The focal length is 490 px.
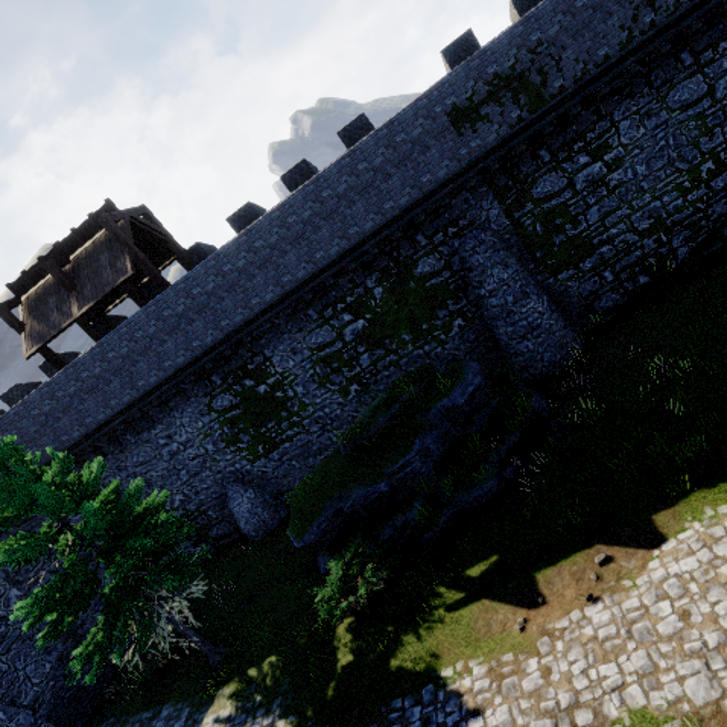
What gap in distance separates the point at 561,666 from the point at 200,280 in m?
16.0

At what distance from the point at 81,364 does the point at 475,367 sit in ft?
49.9

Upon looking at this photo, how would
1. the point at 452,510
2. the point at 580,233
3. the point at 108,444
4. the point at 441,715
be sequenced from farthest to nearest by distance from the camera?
1. the point at 108,444
2. the point at 580,233
3. the point at 452,510
4. the point at 441,715

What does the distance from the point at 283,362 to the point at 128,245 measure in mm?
7034

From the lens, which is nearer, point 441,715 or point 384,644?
point 441,715

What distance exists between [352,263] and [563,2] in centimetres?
1018

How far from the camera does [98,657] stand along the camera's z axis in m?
13.7

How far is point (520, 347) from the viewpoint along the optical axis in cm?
1702

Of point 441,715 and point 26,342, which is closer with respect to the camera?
point 441,715

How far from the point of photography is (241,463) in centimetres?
2211

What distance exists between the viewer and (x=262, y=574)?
19326mm

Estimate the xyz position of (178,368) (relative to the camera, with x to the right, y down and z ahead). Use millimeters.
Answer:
(-7092, 172, 19766)

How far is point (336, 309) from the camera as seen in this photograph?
18.7 meters

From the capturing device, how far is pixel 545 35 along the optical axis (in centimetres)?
1398

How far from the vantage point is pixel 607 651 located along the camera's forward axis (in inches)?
340

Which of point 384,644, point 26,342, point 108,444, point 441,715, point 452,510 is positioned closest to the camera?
point 441,715

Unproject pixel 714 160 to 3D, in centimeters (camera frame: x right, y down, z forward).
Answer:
(1185, -688, 1525)

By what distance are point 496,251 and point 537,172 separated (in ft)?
9.68

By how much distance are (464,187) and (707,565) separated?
12.9 metres

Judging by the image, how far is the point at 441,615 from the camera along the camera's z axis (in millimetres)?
12029

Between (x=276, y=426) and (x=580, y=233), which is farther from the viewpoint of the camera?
(x=276, y=426)

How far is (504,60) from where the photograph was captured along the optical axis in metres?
14.4

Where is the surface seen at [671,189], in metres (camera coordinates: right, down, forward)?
(10.65, -6.04, 15.76)
